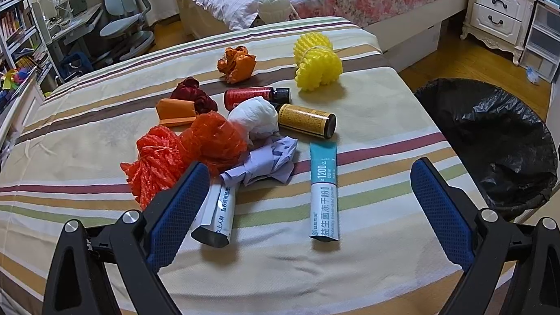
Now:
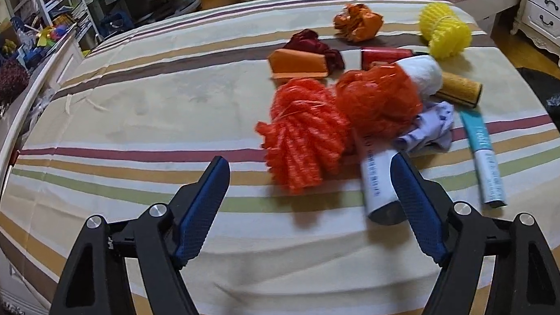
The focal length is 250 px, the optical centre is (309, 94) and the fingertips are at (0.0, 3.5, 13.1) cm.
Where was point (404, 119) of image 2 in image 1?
[223, 159]
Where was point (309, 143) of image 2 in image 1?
[152, 179]
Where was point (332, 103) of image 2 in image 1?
[171, 147]
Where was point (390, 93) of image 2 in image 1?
[205, 138]
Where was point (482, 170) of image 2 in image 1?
[312, 204]
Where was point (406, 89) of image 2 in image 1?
[221, 133]
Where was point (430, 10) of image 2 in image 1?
[300, 43]
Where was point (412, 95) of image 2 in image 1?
[228, 137]
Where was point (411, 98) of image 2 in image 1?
[228, 140]
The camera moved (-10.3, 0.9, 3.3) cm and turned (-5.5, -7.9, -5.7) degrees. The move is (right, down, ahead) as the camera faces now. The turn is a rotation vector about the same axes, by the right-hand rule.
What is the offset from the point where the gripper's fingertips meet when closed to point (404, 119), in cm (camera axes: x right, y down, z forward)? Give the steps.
Same point in image 1: (223, 159)
Lens distortion: too large to triangulate
Depth ≈ 15.2 cm
Right of the camera ≈ 6.1 cm
Down from the camera ≈ 1.6 cm
From the fingertips = (right, down, depth) - fingertips = (6.1, 1.6, 15.2) - (0.0, 3.5, 13.1) = (6.1, -1.9, 2.1) cm
Is that point where the fingertips would close? no
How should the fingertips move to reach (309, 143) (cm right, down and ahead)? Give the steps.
Same point in image 1: (152, 179)
Lens distortion: too large to triangulate
Depth ≈ 14.3 cm
Right of the camera = (x - centre x) * depth / focal length = (309 - 309) * 14.3 / 250 = 0.0 cm
Down from the camera = (y - centre y) * depth / focal length = (143 - 94) * 14.3 / 250 = 2.8 cm
From the fingertips = (right, down, depth) - fingertips = (0.0, 2.8, 14.3) - (0.0, 3.5, 13.1) = (0.0, -0.7, 1.2) cm
Is that point where the fingertips would close? maybe
